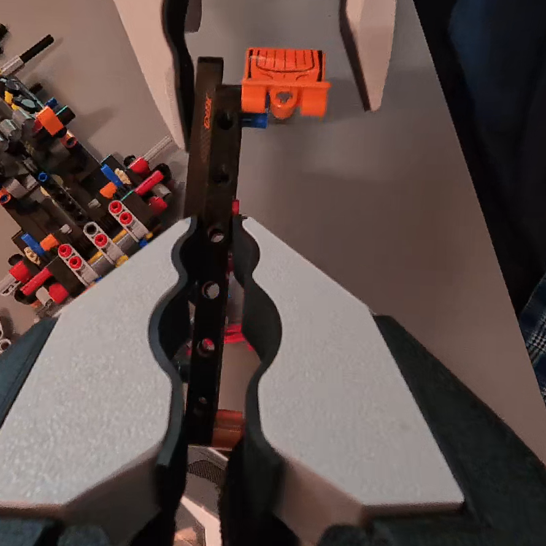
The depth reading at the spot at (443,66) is 11.6 inches.
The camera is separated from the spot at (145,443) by 2.7 inches.
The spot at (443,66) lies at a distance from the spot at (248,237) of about 9.0 inches.
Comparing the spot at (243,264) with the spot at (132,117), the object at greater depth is the spot at (132,117).
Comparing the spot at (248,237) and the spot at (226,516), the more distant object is the spot at (226,516).
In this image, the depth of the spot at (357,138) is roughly 10.8 inches.
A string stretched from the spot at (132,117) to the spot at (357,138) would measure 5.1 inches.
